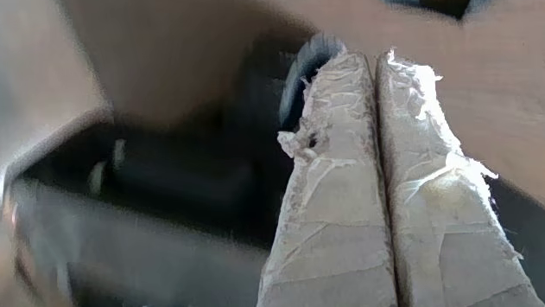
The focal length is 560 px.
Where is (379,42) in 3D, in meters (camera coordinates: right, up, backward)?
(0.096, 0.099, -0.490)

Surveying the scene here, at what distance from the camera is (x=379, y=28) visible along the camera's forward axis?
0.480 metres

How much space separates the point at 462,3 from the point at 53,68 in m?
0.571

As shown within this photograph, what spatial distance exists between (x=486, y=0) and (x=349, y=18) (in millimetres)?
125

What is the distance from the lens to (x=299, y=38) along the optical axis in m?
0.534

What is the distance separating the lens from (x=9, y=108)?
0.917 metres

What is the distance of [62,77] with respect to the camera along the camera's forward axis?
30.93 inches

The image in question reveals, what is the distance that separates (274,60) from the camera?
44.6 cm

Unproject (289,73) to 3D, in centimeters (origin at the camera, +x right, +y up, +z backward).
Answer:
(1.4, 6.3, -43.5)

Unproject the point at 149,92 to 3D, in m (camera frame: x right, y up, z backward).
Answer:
(-0.151, 0.076, -0.710)

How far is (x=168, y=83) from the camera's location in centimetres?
68.1

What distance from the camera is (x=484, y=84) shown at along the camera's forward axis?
0.460 m

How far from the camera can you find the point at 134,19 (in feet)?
2.099

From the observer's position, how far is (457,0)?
427 mm
